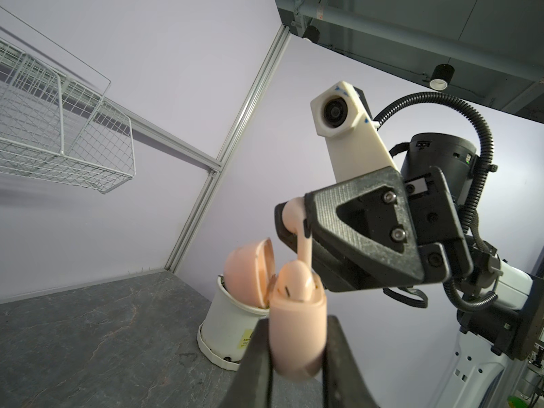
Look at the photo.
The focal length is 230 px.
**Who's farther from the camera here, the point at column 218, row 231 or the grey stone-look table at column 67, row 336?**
The point at column 218, row 231.

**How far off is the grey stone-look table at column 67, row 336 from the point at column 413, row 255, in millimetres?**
Roughly 588mm.

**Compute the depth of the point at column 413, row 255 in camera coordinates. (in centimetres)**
Roughly 11.8cm.

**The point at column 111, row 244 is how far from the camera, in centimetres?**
Roughly 63.4cm.

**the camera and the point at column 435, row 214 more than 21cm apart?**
No.

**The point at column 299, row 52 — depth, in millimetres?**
Roughly 850mm.

